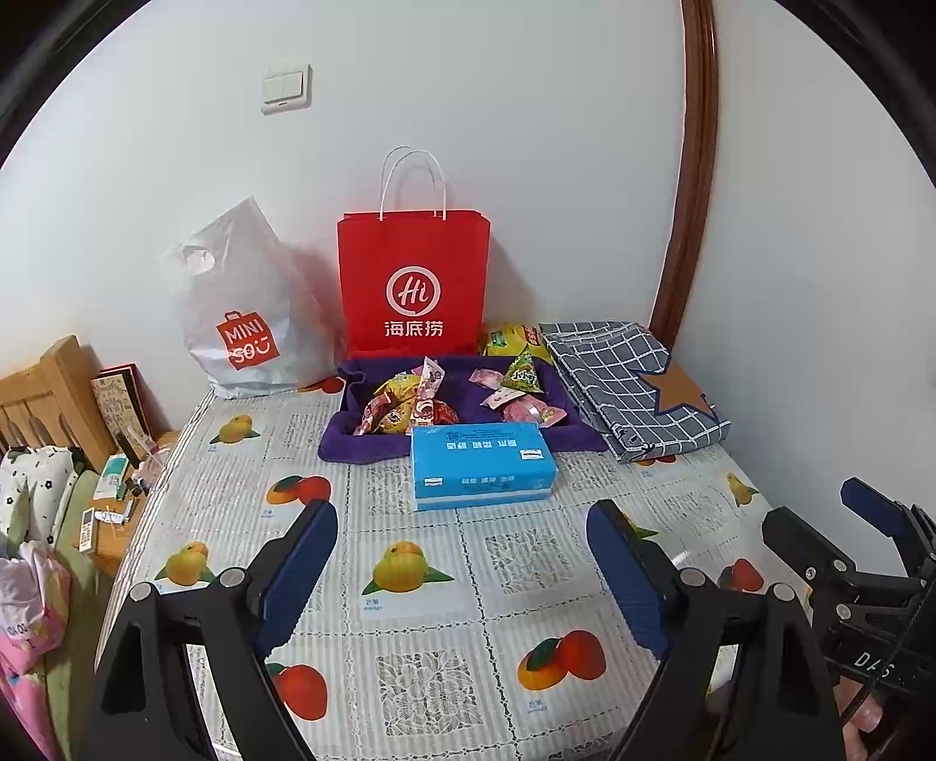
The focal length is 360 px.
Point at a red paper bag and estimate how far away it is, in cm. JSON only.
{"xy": [414, 270], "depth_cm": 51.3}
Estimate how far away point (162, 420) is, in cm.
67.9
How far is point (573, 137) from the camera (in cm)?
49.8
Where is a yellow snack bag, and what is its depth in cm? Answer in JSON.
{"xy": [508, 339], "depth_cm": 64.9}
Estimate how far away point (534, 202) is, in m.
0.57
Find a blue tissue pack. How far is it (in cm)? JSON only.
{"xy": [485, 463], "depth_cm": 37.2}
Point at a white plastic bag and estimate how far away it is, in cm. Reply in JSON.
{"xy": [258, 336], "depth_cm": 48.5}
